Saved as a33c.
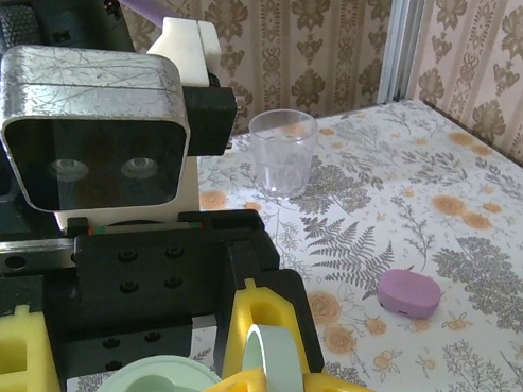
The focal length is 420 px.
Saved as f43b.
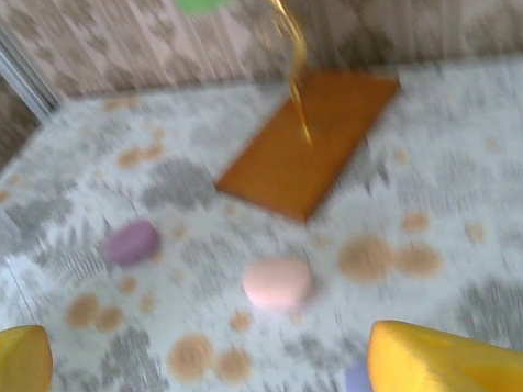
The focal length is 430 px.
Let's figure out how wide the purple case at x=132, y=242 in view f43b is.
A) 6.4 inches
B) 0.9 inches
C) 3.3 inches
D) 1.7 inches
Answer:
D) 1.7 inches
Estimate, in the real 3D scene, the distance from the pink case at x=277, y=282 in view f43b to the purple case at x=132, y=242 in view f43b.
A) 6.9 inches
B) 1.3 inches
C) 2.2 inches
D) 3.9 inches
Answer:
A) 6.9 inches
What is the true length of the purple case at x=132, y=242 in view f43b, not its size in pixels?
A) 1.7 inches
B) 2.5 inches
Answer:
B) 2.5 inches
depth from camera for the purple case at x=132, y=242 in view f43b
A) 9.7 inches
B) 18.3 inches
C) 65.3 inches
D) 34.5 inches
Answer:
B) 18.3 inches
